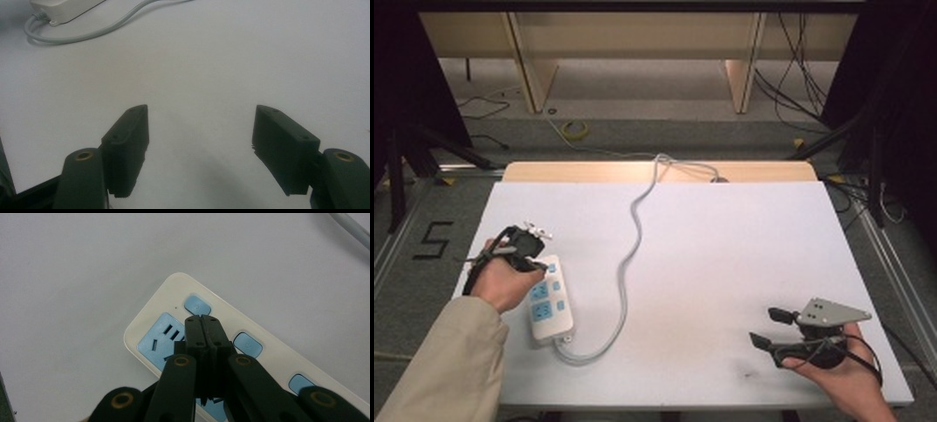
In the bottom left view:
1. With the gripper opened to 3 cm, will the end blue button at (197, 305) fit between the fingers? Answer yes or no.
Yes.
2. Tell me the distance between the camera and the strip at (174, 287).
14.0 cm.
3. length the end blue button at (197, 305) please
1.8 cm.
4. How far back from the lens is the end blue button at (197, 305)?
13.4 cm.
